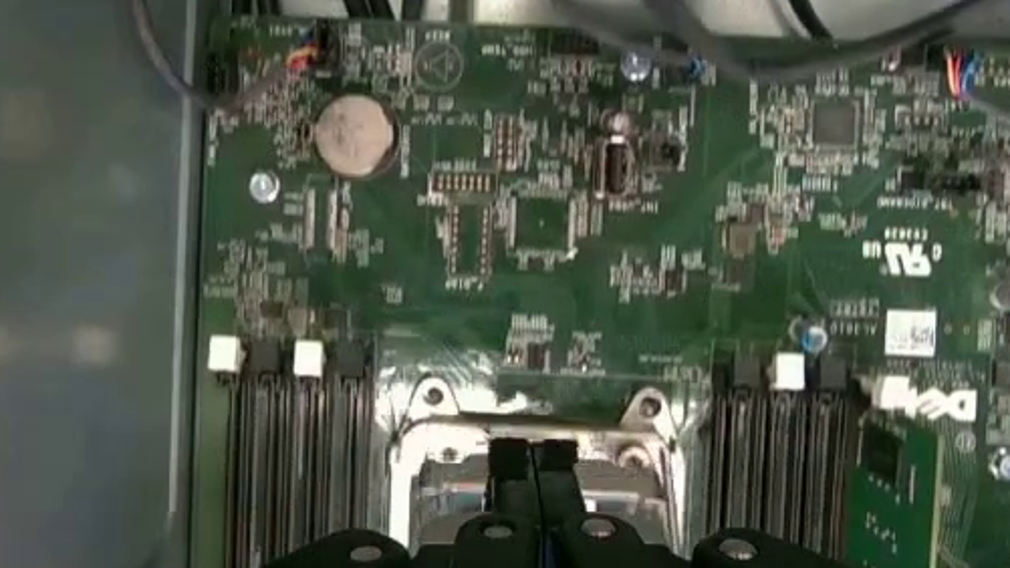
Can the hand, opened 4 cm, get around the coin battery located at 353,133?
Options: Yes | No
Yes

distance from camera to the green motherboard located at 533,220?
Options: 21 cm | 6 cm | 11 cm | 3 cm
21 cm

